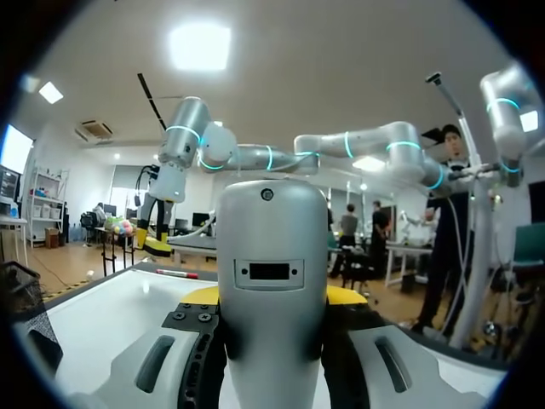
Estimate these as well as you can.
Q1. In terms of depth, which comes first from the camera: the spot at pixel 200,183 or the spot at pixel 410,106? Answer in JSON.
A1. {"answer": "spot at pixel 410,106"}

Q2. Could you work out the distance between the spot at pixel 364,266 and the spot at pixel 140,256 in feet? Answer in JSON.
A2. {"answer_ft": 14.0}

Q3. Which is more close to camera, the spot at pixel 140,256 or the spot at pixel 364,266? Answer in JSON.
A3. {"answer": "spot at pixel 364,266"}

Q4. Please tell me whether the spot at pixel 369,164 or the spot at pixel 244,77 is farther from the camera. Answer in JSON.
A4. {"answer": "spot at pixel 369,164"}

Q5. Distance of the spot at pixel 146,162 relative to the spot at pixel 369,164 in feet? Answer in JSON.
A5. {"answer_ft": 19.6}

